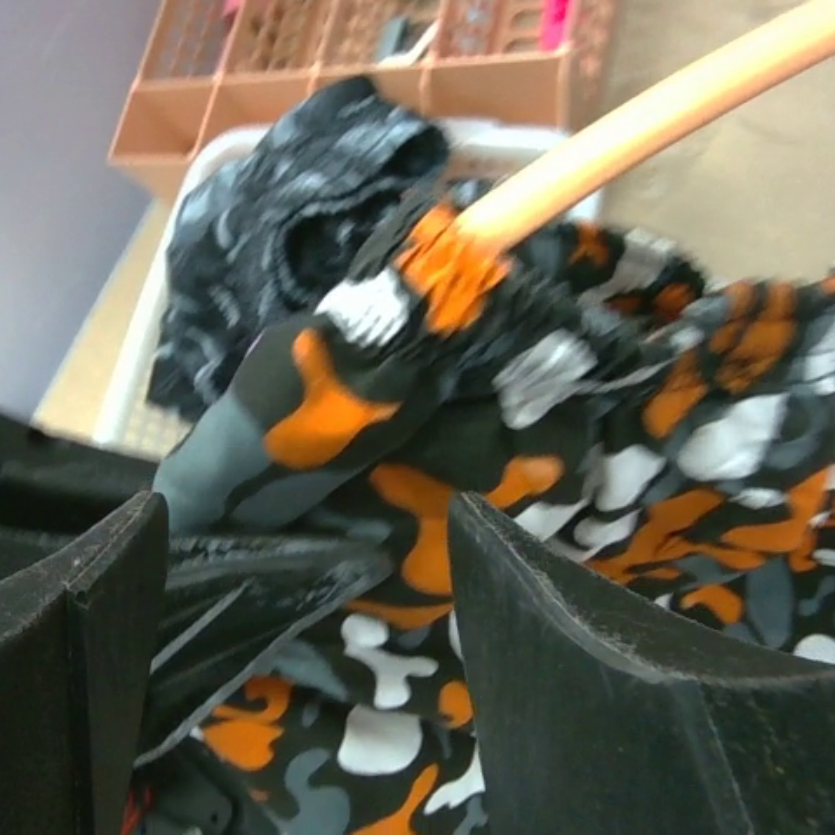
1. If the left and right halves of the photo were swapped, would the part of the cloth at <754, 442> end up in the right half?
Options: no | yes
no
2. If I push the cloth at <754, 442> from its left side, will it move toward the centre or away from the centre of the photo?
Options: away from the centre | toward the centre
away from the centre
